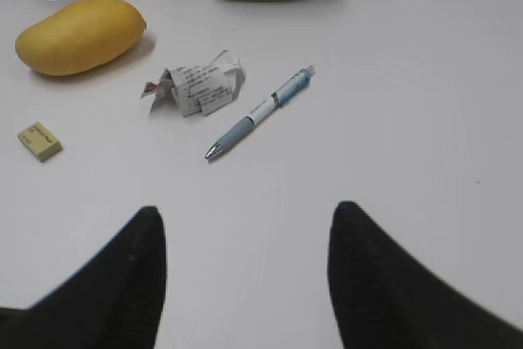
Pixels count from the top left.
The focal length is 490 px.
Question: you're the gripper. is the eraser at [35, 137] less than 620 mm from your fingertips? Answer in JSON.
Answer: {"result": true}

